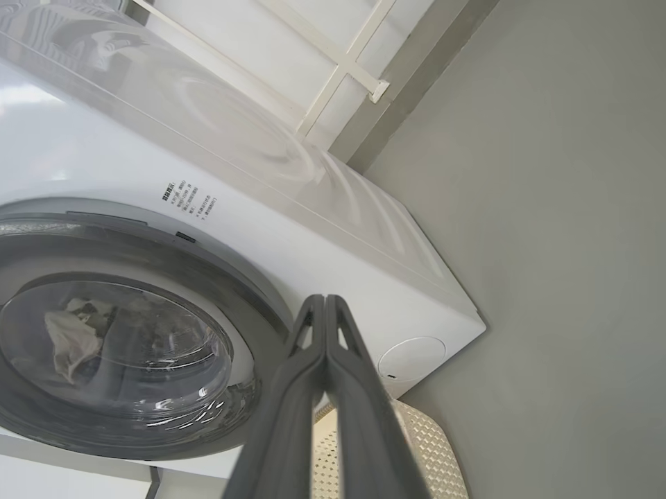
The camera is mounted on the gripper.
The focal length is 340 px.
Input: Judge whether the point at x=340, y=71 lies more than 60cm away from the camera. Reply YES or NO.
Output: YES
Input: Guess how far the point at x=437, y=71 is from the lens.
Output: 90.6cm
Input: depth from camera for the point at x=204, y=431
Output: 49.1cm
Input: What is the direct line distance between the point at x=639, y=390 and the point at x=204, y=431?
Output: 53.6cm
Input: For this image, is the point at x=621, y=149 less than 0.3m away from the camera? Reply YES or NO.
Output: NO
